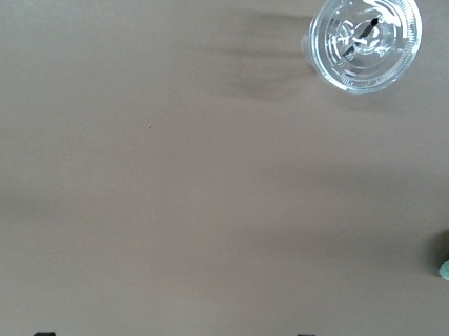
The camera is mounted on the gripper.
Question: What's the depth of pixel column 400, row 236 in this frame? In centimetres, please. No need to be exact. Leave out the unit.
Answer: 59

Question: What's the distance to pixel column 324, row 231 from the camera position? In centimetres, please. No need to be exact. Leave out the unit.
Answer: 58

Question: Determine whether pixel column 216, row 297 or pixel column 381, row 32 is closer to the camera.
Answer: pixel column 381, row 32

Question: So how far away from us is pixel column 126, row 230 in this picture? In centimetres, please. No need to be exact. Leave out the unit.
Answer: 57

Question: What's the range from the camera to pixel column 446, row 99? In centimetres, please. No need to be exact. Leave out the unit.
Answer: 54

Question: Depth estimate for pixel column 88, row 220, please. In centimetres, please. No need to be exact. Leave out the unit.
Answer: 57

